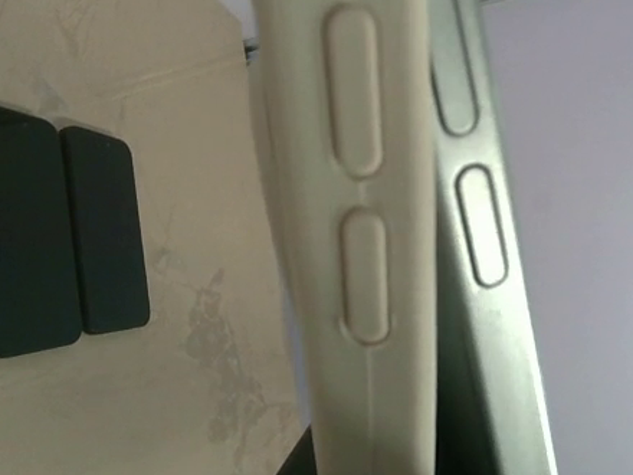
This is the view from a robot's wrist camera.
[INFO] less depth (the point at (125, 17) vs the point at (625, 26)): point at (125, 17)
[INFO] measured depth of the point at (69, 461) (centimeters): 36
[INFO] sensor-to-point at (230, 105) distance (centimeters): 70
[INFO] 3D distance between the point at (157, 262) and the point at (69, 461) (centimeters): 18
